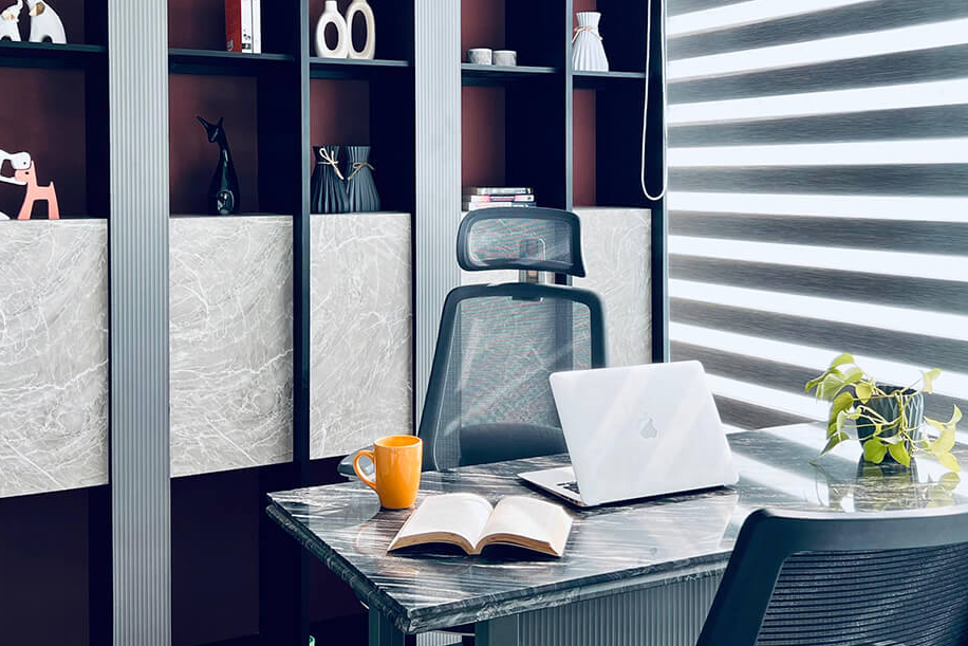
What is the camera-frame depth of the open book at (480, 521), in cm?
164.6
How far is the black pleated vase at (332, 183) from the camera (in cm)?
318.2
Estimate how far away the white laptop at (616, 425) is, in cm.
186.8
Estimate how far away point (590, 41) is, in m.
3.572
